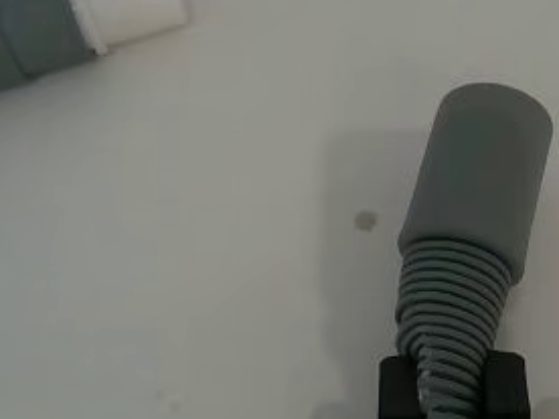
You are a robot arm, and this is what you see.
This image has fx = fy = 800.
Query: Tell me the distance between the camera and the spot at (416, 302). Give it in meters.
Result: Looks like 0.160 meters.
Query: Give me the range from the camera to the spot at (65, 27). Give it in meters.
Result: It's 0.214 meters away.
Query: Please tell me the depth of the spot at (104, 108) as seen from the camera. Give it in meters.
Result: About 0.214 meters from the camera.
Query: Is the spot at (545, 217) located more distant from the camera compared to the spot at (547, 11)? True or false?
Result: False
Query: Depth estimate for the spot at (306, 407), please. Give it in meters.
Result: Depth: 0.164 meters.
